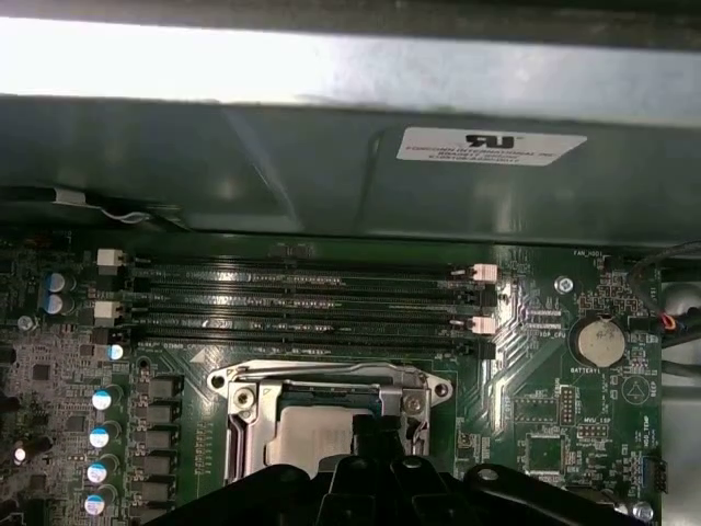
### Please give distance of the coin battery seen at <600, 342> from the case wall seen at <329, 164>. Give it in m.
0.150

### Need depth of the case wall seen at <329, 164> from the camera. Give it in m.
0.092

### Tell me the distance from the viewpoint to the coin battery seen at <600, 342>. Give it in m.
0.180

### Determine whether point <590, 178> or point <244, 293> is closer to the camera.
point <590, 178>

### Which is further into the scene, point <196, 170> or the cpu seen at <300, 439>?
cpu seen at <300, 439>

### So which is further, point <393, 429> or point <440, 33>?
point <393, 429>

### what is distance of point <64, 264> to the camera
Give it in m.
0.184

